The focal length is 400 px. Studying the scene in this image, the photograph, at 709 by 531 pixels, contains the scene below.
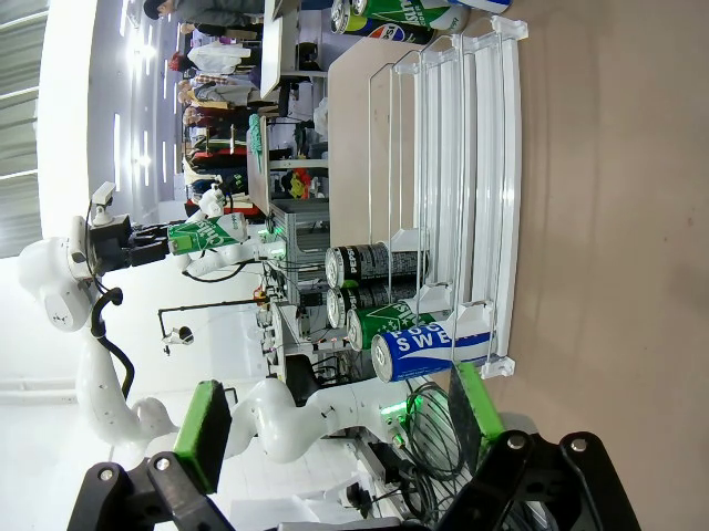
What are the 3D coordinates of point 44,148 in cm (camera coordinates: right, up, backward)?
(-311.0, 127.8, -303.7)

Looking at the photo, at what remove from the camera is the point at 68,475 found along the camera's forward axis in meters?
2.81

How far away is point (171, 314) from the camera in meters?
3.33

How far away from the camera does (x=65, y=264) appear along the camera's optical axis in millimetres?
542

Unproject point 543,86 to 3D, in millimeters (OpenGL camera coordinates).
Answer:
(179, 180, -326)

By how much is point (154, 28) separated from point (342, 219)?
618.4cm

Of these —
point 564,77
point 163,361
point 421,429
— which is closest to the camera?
point 564,77

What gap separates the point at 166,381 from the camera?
148.32 inches

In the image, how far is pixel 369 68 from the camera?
0.70m

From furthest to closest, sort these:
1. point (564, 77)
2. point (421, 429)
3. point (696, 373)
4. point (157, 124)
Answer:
point (157, 124) → point (421, 429) → point (564, 77) → point (696, 373)

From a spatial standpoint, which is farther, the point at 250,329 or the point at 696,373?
the point at 250,329

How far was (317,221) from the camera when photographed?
300.4 cm

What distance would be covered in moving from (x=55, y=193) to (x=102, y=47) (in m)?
1.67

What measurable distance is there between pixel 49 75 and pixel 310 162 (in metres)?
3.06

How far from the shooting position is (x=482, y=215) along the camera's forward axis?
17.32 inches

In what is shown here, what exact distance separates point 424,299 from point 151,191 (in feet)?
20.75

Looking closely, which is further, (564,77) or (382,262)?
(382,262)

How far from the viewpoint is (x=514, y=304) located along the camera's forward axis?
0.41 m

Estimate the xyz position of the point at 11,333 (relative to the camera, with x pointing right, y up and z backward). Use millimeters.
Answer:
(-3830, -640, -3280)

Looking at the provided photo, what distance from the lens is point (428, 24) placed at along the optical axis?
413 millimetres

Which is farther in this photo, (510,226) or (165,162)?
(165,162)

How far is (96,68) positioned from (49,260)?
411.8 cm

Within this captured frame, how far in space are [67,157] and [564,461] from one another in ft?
14.62
